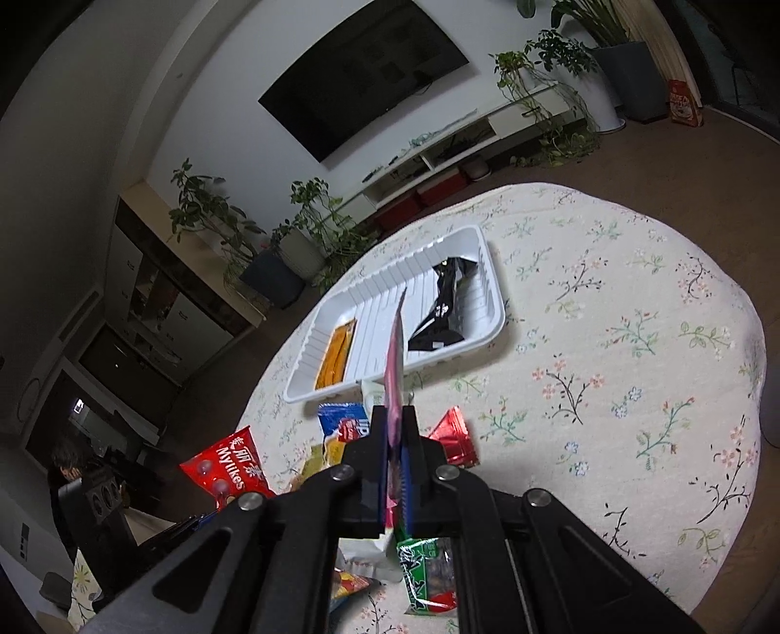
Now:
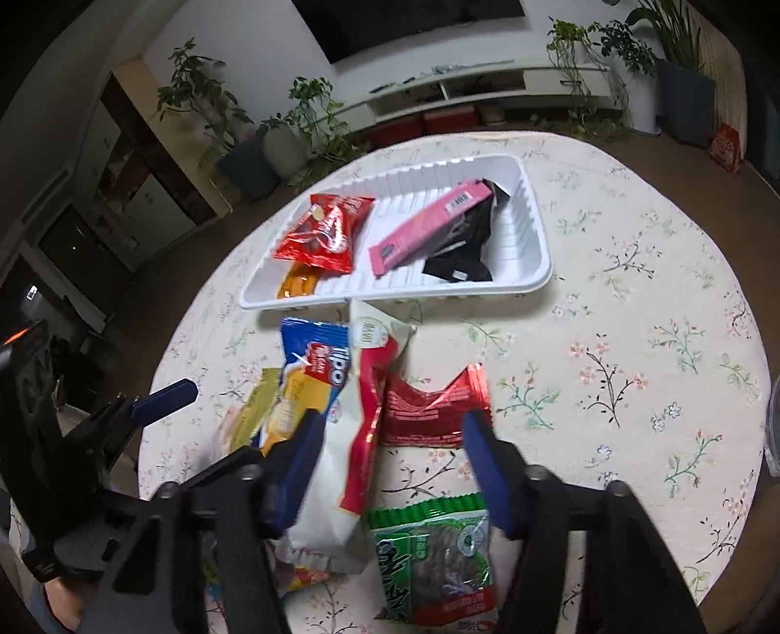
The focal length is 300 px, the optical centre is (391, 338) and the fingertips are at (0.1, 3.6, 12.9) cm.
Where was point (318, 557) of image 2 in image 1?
[365, 566]
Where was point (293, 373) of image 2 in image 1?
[330, 442]
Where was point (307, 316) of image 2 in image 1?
[338, 401]
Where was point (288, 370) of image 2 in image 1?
[327, 441]
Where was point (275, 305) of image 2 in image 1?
[312, 396]
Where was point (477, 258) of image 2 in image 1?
[447, 328]
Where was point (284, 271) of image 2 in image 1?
[317, 369]
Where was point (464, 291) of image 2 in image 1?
[445, 354]
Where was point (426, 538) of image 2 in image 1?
[435, 541]
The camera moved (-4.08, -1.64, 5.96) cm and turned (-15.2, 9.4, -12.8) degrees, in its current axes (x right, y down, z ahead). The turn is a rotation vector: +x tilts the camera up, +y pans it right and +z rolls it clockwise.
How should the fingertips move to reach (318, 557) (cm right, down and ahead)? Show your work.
Match in image 1: (365, 566)
Lens distortion: noticeable, but triangulation still works here
Corrected for the turn = (365, 566) rotated by (15.2, -9.4, 12.8) degrees = (285, 451)
Disparity in y = 451 - 557 = -106 px
Pixels from centre = 451 - 338 = 113 px
Depth = (focal length · move down - pixels from centre · move ahead) / disparity = (300 · (-1.64) - 113 · 5.96) / (-106) = (-492 - 673.48) / (-106) = -1165.48 / (-106) = 11.0 cm
Right of the camera ≈ -3.4 cm
Down from the camera ≈ 10.3 cm
Offset = (right, down, depth) - fingertips = (-3.4, 10.3, 11.0) - (0.1, 3.6, 12.9) = (-3.5, 6.7, -1.9) cm
Between the fingers? no
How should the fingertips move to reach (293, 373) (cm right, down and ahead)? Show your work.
Match in image 1: (330, 442)
Lens distortion: too large to triangulate
Depth ≈ 19.0 cm
Right of the camera ≈ -6.5 cm
Down from the camera ≈ 2.3 cm
Offset = (right, down, depth) - fingertips = (-6.5, 2.3, 19.0) - (0.1, 3.6, 12.9) = (-6.6, -1.3, 6.1) cm
Between the fingers? no
